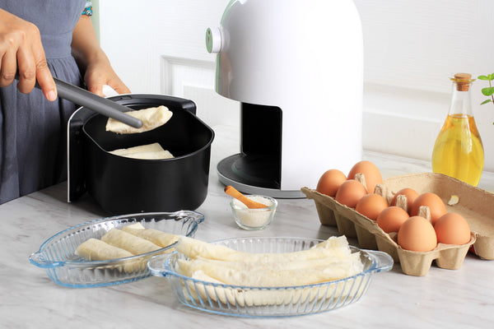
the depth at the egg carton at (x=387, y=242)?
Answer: 1.13 m.
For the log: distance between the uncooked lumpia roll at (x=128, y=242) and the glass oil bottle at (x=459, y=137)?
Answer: About 0.55 m apart.
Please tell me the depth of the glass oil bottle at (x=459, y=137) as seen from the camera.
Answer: I'd estimate 1.36 m.
